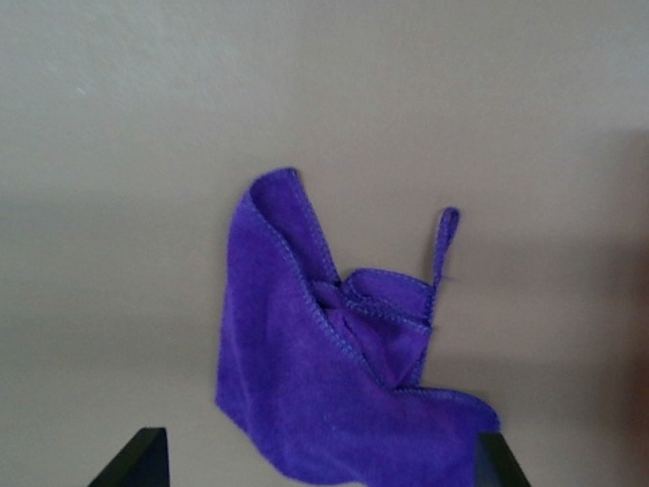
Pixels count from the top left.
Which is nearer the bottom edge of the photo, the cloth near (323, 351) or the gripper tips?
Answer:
the gripper tips
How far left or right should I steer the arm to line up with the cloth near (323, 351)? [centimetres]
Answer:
left by 0.9 cm
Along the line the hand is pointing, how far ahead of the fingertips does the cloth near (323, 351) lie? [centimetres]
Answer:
roughly 13.0 cm
